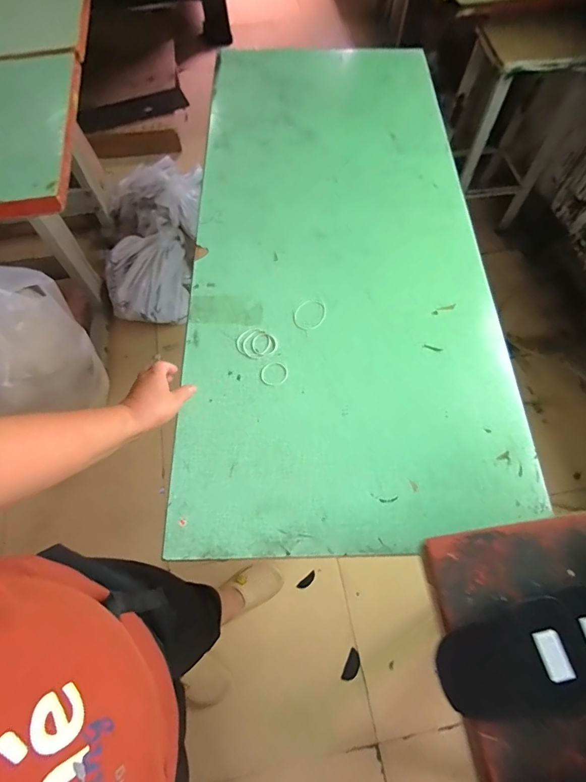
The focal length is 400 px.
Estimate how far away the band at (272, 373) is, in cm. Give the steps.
Endpoints: (259, 374), (288, 374)
Real span ≈ 4.6 cm
Apparent span = 288 − 259 = 29 px
Distance from the camera = focal length × real span ÷ apparent span = 400 × 4.6 ÷ 29 = 63.4 cm
